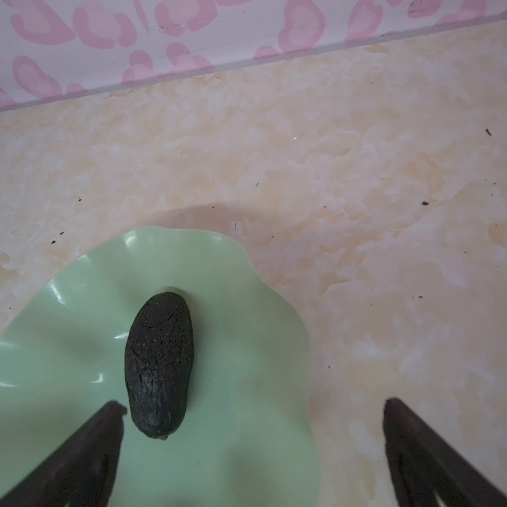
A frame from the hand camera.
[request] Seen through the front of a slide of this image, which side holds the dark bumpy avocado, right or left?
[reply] left
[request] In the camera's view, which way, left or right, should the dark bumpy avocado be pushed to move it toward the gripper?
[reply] right
